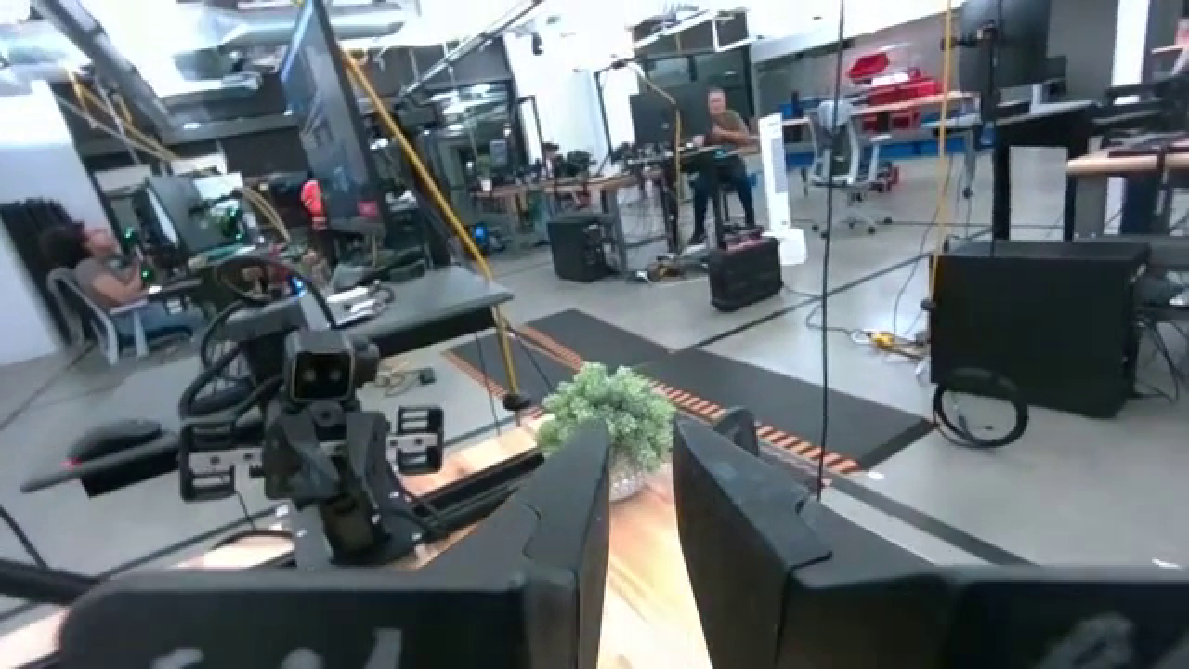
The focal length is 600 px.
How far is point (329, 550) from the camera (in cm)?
61.7
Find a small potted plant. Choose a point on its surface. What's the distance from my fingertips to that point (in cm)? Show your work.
Where the fingertips would meet: pixel (648, 441), depth ≈ 10.9 cm
Small potted plant: pixel (614, 398), depth ≈ 61.8 cm
Ahead = object depth - fingertip depth = 61.8 - 10.9 = 50.9 cm
Right of the fingertips ≈ 1.4 cm
Down from the fingertips ≈ 4.3 cm
Straight-line distance = sqrt(ahead^2 + right^2 + down^2) = sqrt(50.9^2 + 1.4^2 + 4.3^2) = 51.1 cm
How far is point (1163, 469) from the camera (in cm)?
170.1
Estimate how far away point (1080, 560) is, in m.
1.453
